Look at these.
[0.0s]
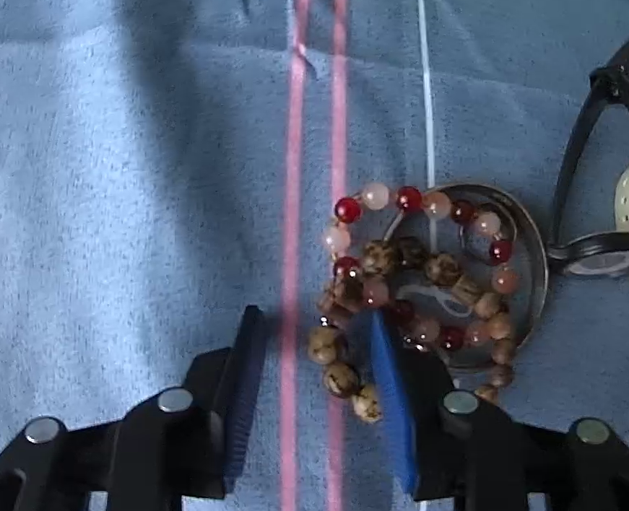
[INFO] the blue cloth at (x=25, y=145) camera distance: 129 mm
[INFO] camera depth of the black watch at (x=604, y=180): 147 mm
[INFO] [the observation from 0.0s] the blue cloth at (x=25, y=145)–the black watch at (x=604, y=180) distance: 218 mm
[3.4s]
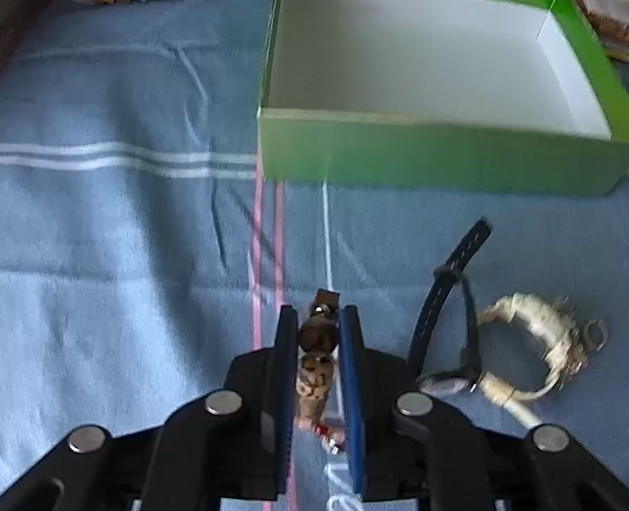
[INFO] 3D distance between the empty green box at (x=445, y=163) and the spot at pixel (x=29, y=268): 296 mm
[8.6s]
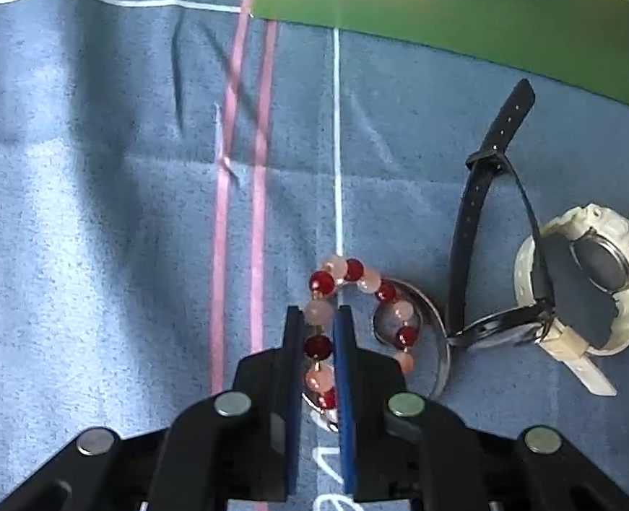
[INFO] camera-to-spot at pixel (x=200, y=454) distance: 65 mm
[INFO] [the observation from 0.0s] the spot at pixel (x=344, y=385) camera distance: 125 mm
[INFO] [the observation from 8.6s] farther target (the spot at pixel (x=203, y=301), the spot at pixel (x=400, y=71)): The spot at pixel (x=400, y=71)
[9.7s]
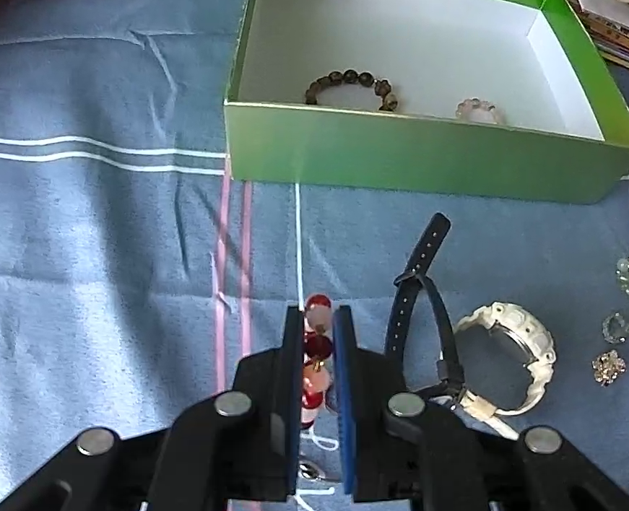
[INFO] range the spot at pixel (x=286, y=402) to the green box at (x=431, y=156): 202 mm
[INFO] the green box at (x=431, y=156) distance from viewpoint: 249 mm
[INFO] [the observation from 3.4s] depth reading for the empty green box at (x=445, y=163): 277 mm
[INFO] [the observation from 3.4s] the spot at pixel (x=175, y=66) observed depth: 348 mm
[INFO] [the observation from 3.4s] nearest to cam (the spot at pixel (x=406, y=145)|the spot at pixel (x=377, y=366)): The spot at pixel (x=377, y=366)
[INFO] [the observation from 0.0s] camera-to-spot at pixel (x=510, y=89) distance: 147 mm
